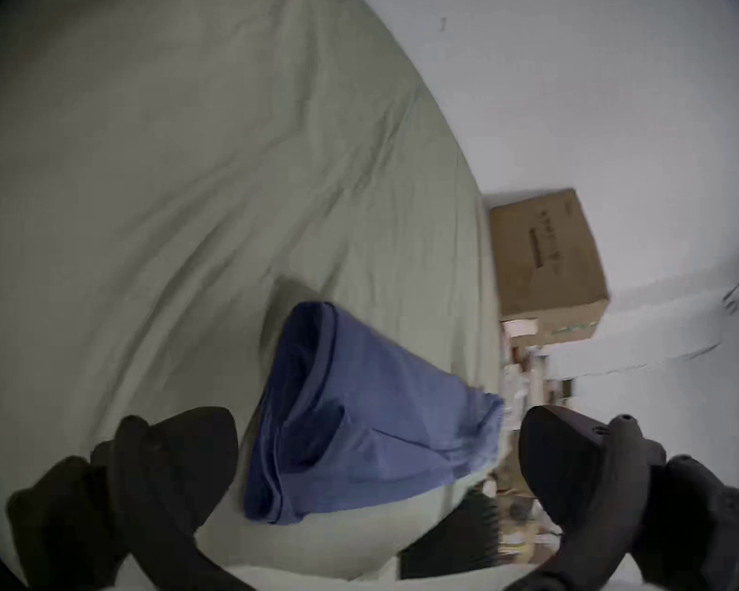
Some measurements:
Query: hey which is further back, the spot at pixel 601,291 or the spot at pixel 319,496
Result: The spot at pixel 601,291 is further.
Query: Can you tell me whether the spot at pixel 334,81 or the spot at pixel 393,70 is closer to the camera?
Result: The spot at pixel 334,81 is nearer.
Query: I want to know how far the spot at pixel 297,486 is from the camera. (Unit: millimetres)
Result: The depth is 142 mm.
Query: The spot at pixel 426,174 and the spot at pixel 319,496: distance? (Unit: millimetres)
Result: Straight line: 501 mm.
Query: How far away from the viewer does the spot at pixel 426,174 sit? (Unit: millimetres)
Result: 458 mm or so.
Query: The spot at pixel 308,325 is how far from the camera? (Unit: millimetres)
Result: The camera is 174 mm from the spot at pixel 308,325.
